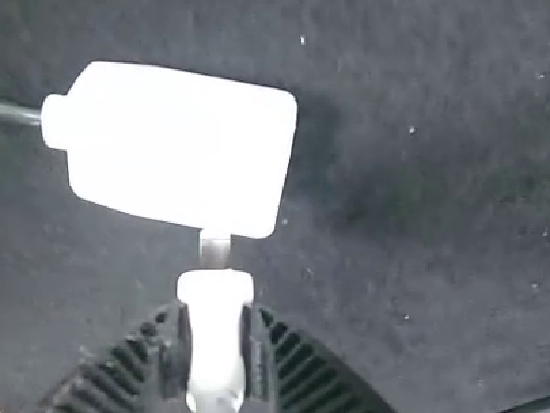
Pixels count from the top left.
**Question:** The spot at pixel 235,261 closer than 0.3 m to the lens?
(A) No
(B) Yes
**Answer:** (B) Yes

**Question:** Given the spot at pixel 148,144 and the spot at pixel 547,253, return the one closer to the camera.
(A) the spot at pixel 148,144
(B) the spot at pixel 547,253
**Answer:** (A) the spot at pixel 148,144

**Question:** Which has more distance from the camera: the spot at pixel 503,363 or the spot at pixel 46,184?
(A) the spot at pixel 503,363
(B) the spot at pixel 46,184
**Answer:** (A) the spot at pixel 503,363

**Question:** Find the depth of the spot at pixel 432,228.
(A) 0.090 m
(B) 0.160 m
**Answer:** (B) 0.160 m

